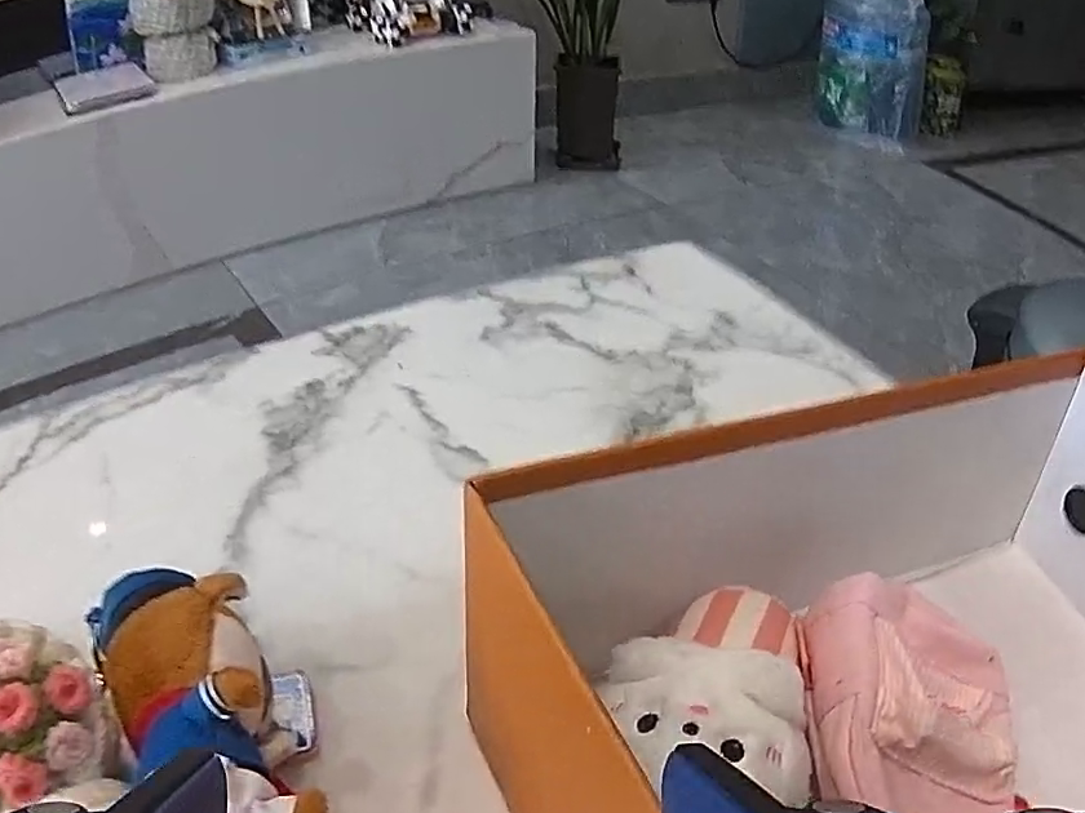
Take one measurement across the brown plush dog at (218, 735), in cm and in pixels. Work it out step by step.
True size ≈ 4.5 cm
Edges: (138, 766), (269, 716)
Apparent size = √((269 - 138)² + (766 - 716)²) = 140 px
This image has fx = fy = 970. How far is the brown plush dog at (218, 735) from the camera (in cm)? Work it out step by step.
Distance = focal length · true size / apparent size = 970 · 4.5 / 140 = 31.2 cm
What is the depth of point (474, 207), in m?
1.69
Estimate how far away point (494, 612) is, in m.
0.29
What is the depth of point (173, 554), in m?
0.44
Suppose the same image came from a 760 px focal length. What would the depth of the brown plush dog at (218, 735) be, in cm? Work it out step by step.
Distance = focal length · true size / apparent size = 760 · 4.5 / 140 = 24.4 cm
